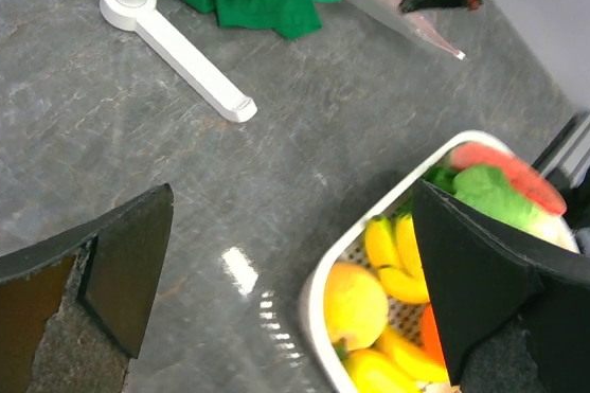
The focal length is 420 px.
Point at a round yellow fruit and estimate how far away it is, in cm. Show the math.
Position in the image: (356, 302)
Edge pixels: (355, 264), (355, 349)
Apparent span = 349 - 264 = 85 px
Real span ≈ 7.7 cm
Distance from the camera = focal length · real span / apparent span = 420 · 7.7 / 85 = 38.0 cm
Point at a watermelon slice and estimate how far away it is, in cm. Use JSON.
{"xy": [466, 155], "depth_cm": 47.3}
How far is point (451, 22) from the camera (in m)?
0.718
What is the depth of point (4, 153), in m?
0.373
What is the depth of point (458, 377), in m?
0.107
